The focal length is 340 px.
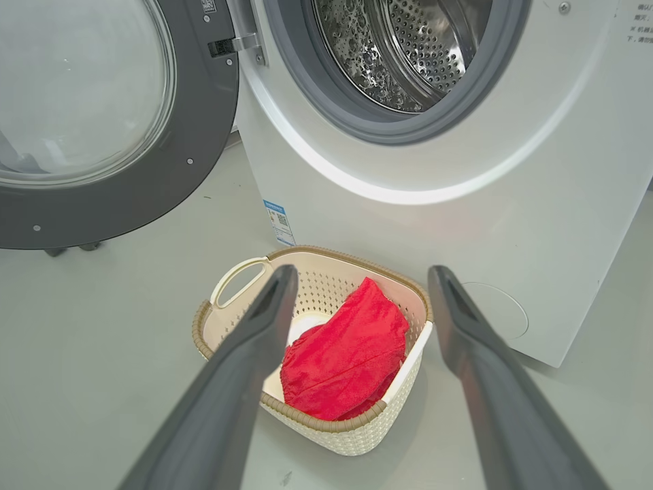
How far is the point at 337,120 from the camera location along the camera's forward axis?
0.47 metres

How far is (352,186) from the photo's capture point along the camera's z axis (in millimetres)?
493

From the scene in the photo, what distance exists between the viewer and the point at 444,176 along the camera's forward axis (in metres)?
0.41

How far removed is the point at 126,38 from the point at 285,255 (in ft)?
1.05

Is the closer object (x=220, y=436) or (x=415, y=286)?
(x=220, y=436)

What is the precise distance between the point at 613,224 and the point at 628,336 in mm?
317

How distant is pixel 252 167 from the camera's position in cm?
65.2

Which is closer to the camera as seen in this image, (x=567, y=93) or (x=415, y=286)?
(x=567, y=93)

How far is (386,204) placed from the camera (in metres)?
0.47

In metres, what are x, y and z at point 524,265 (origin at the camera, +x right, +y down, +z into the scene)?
(0.237, 0.025, 0.384)

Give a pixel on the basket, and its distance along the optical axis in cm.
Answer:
(240, 282), 51.5 cm

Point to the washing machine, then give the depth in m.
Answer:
[560, 191], 0.314 m

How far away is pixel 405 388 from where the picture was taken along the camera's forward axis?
1.213 ft

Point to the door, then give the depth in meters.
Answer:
(201, 135), 0.487 meters

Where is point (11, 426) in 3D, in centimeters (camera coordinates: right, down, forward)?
(-51.4, 29.4, 52.6)

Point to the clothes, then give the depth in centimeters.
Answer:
[344,356], 41.0 centimeters

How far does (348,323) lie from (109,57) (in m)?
0.41

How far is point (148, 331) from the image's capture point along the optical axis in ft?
2.15

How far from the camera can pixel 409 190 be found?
448 mm

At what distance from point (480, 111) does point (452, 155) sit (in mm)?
56

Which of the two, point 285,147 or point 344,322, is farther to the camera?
point 285,147
